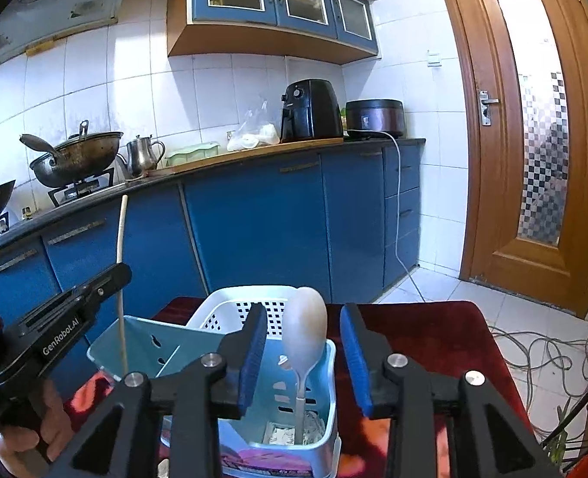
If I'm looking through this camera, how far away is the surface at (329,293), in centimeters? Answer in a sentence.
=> The surface at (329,293) has a depth from the camera of 103.6 cm.
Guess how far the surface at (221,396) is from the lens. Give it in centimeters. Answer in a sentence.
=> The distance from the camera to the surface at (221,396) is 6.6 cm.
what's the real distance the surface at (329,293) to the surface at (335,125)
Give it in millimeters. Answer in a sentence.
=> Going straight from the surface at (329,293) to the surface at (335,125) covers 718 mm.
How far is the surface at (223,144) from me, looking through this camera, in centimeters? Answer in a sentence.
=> The camera sees the surface at (223,144) at a depth of 114.5 cm.
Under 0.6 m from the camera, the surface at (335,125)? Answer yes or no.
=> no
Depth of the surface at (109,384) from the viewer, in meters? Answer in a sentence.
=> Measured from the camera, the surface at (109,384) is 0.271 m away.
